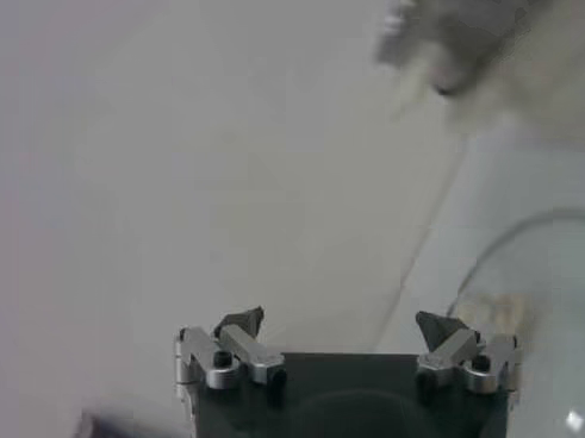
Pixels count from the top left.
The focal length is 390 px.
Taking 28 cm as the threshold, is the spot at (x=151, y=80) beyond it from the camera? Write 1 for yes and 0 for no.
1
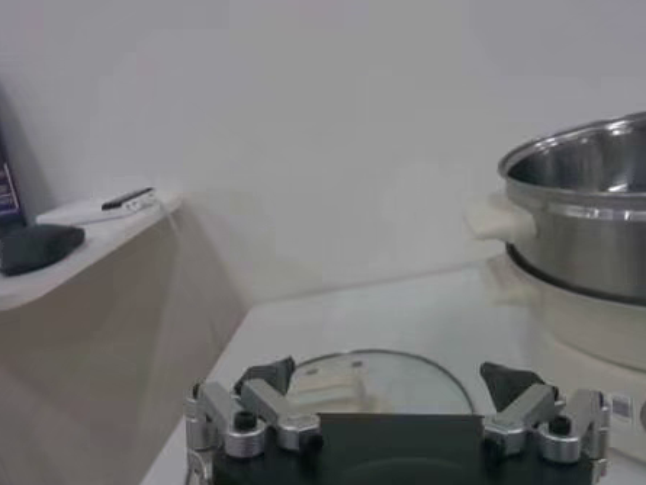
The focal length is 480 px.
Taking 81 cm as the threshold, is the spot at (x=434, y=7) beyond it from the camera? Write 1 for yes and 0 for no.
0
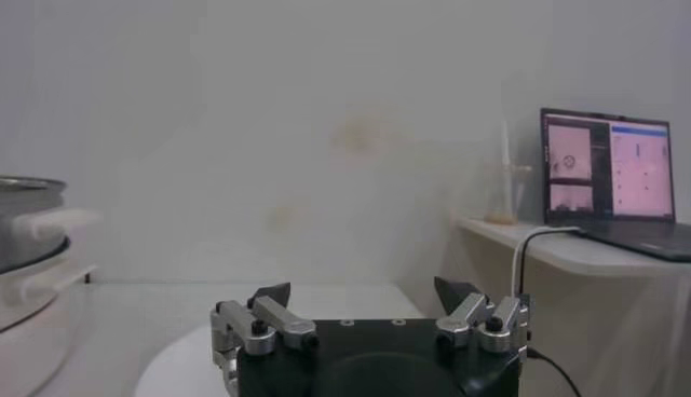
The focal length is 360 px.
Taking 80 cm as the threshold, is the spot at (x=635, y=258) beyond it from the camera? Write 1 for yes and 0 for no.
0
